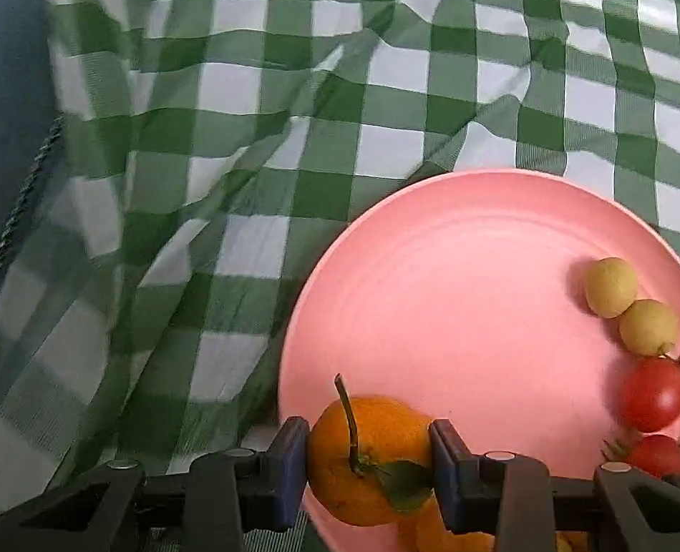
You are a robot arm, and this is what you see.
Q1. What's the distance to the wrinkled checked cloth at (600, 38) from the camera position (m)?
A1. About 0.30 m.

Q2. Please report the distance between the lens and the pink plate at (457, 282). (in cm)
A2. About 22 cm.

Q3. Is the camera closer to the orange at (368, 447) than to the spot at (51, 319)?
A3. Yes.

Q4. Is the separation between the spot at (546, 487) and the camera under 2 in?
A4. No.

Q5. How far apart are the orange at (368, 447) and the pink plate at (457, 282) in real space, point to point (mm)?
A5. About 114 mm.

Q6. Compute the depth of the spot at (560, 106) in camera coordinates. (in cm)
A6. About 27 cm.

